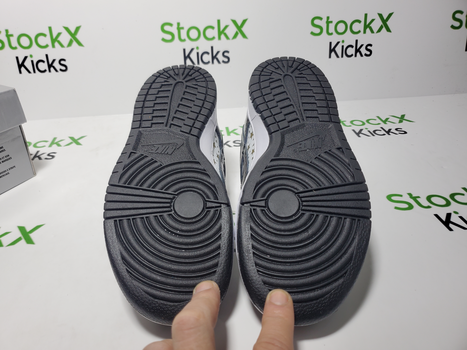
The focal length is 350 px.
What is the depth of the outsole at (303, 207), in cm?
37.8
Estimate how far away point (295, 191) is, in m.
0.322
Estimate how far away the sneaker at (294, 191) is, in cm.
37.8
